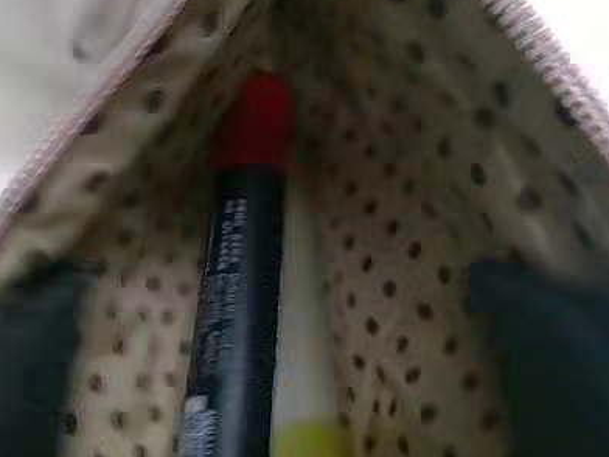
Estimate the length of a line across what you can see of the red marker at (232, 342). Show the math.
Actual size ~ 1.7 cm
Endpoints: (194, 340), (276, 346)
Size in the image = sqrt((276 - 194)**2 + (346 - 340)**2) = 82 px
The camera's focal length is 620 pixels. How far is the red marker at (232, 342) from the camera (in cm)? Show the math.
Depth = focal length * actual size / size in the image = 620 * 1.7 / 82 = 12.9 cm
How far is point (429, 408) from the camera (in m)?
0.122
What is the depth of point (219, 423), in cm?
11.8
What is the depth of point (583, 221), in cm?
8.1
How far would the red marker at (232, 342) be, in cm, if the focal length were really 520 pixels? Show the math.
Depth = focal length * actual size / size in the image = 520 * 1.7 / 82 = 10.8 cm
